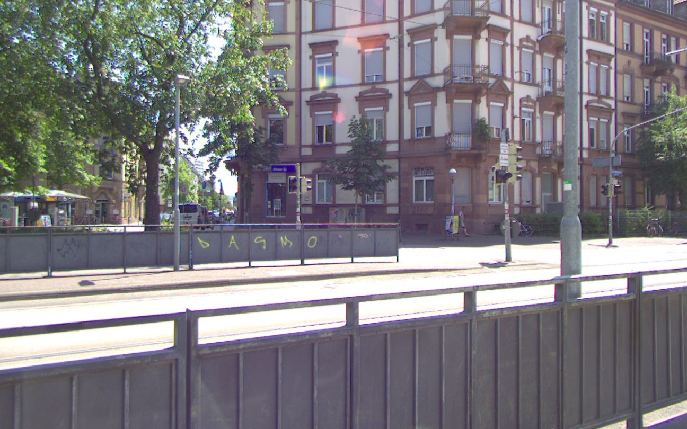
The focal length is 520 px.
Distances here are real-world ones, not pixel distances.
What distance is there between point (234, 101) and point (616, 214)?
2452cm

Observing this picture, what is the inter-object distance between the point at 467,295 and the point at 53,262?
7946mm

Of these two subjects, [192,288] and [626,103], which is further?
[626,103]

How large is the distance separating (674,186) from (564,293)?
31.4m

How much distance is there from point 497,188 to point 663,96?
1527 centimetres

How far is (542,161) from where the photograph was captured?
33.4 metres

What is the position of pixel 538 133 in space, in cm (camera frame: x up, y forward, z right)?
(500, 3397, 1240)

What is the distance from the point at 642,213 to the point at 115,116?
29771 millimetres

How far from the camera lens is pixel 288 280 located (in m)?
10.4

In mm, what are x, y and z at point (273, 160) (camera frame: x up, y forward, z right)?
(3403, 33882, -4639)

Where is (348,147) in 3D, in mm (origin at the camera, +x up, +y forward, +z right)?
(3433, 27735, 226)

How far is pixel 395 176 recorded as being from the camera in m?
32.2

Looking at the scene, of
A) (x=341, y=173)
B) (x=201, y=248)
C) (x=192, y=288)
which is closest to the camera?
(x=192, y=288)

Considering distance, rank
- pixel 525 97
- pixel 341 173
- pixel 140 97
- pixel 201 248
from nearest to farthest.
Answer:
pixel 201 248
pixel 140 97
pixel 341 173
pixel 525 97

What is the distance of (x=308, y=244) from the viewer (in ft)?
43.4

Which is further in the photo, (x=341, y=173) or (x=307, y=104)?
(x=307, y=104)

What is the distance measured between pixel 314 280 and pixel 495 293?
11.5 feet

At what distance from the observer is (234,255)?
1219 cm

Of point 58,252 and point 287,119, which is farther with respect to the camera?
point 287,119

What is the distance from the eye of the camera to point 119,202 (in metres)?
64.8

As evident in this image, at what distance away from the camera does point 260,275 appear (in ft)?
34.2

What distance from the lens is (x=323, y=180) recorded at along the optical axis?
112ft

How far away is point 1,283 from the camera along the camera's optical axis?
8577 mm
